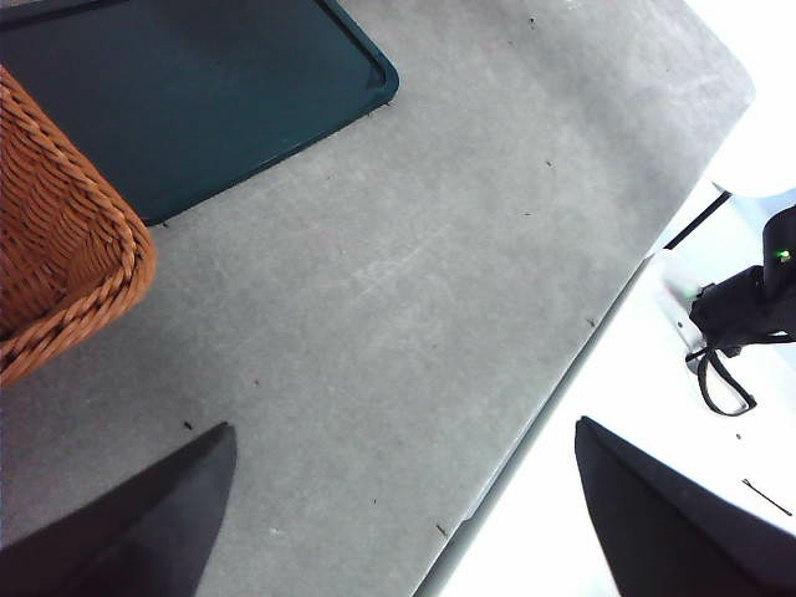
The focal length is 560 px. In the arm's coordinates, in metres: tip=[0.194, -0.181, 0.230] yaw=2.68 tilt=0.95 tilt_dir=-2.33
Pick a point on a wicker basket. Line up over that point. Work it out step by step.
Wicker basket: pixel (76, 248)
Where the gripper would land: (257, 551)
Error right in the picture: about -0.112 m
Error up in the picture: about 0.128 m
Picture right, in the arm's axes = (cos(yaw), sin(yaw)) = (cos(2.68), sin(2.68)) = (-0.895, 0.445)
Picture up, in the arm's axes = (-sin(yaw), cos(yaw)) = (-0.445, -0.895)
Move = error right * picture right + error up * picture up = -0.112 * (-0.895, 0.445) + 0.128 * (-0.445, -0.895) = (0.043, -0.164) m
New position = tip + move = (0.194, -0.181) + (0.043, -0.164) = (0.237, -0.345) m
Distance to move = sqrt(0.043^2 + (-0.164)^2) = 0.170 m
Already lined up (within 0.02 m)? 0.170 >= 0.02, so no
